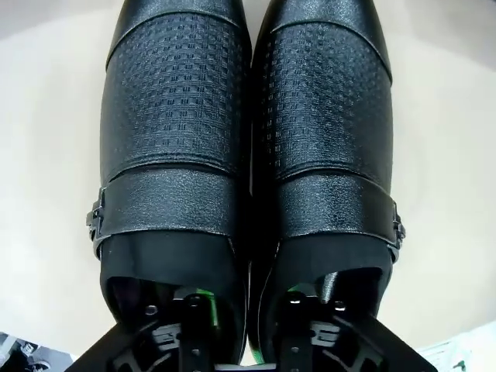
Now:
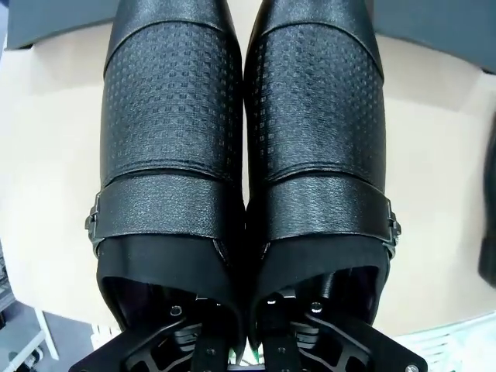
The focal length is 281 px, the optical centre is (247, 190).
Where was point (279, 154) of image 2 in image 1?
moved
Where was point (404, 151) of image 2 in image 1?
[466, 126]
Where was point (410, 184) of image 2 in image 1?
[468, 171]
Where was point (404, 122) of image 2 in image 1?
[467, 86]
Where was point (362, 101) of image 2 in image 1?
moved
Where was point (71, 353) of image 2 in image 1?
hidden
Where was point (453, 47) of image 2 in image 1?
out of view
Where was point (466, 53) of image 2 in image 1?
out of view
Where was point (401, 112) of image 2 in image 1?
[464, 72]
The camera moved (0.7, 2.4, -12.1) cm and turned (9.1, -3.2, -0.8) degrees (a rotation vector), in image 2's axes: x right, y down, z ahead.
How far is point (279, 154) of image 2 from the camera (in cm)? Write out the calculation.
In image 1: it moved, so can't triangulate
Depth ~ 11.3 cm
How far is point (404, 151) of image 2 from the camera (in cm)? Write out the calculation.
In image 1: (466, 126)
Lens distortion: too large to triangulate
Depth ~ 29.8 cm
